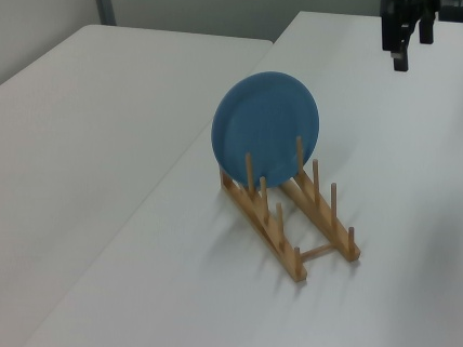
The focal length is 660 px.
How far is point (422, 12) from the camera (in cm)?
100.6
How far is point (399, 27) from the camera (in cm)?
95.3
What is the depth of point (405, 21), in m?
0.977
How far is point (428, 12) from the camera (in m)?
1.011
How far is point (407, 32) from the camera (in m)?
0.977
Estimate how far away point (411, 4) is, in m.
0.970
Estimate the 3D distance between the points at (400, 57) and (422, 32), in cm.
10.1
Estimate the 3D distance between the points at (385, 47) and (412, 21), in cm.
5.5
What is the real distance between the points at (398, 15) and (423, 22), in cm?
12.6
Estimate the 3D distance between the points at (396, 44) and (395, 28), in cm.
2.4
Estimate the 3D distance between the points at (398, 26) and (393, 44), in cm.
3.1
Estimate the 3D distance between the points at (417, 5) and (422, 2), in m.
0.022
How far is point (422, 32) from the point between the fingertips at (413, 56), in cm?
4.8
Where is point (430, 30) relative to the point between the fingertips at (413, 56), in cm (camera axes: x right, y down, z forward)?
2.7, -4.3, 0.6
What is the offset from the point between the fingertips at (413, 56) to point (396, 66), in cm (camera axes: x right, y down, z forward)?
-3.5, 2.2, -3.7
